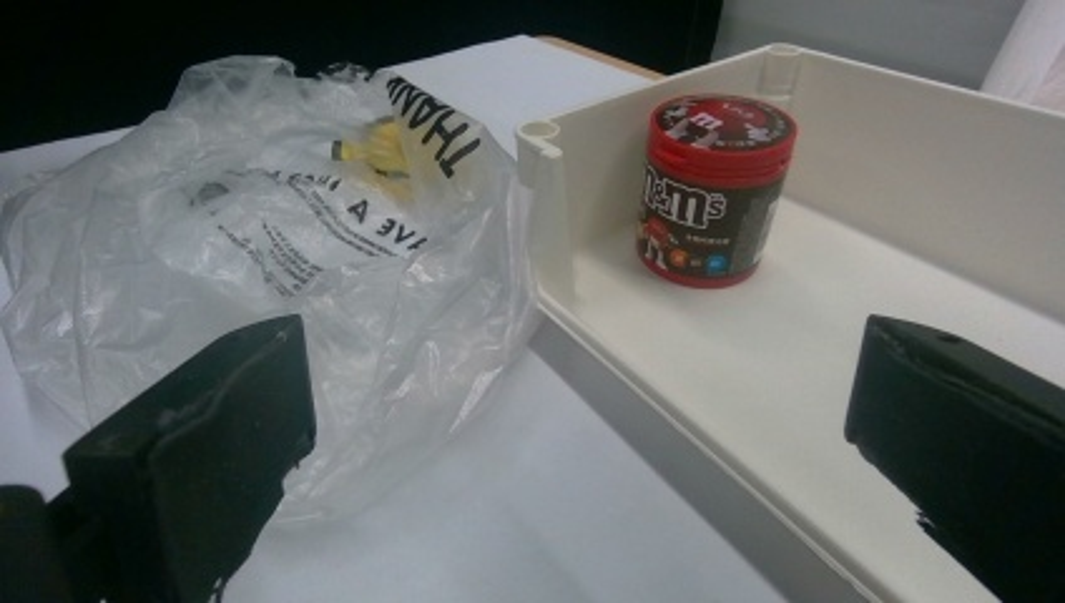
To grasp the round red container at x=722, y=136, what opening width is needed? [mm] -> Close to 56mm.
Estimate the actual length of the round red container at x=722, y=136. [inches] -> It's 3.5in long.
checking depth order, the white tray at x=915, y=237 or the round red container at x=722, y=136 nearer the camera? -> It's the round red container.
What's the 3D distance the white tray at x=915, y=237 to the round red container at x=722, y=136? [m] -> I get 0.140m.
